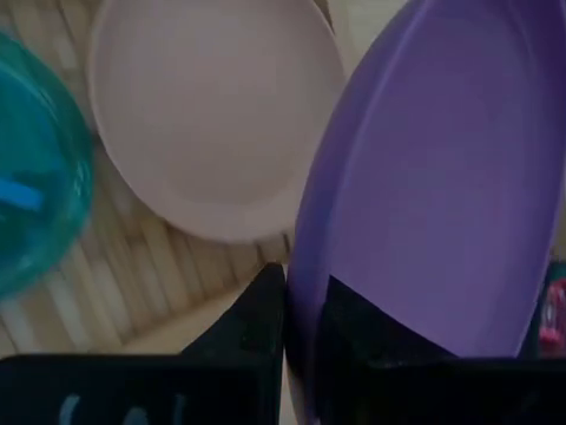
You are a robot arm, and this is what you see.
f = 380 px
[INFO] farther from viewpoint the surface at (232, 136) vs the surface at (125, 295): surface at (232, 136)
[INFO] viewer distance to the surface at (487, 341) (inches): 8.4
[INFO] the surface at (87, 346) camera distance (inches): 9.3
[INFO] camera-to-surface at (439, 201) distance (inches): 6.4
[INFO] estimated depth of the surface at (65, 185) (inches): 8.9
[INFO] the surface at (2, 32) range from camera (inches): 8.1
